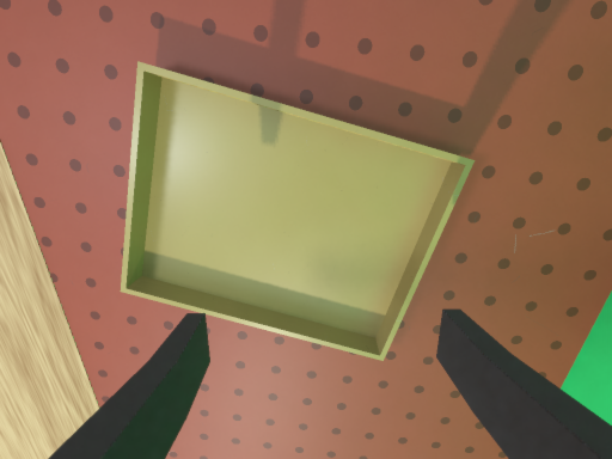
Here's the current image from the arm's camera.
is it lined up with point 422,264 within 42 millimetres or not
No.
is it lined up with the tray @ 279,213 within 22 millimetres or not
No.
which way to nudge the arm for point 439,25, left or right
For point 439,25, it's right.
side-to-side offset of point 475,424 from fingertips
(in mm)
Looks like 125 millimetres right.
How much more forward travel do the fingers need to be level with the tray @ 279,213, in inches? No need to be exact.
Around 3 inches forward.
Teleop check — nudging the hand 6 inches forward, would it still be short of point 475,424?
No.
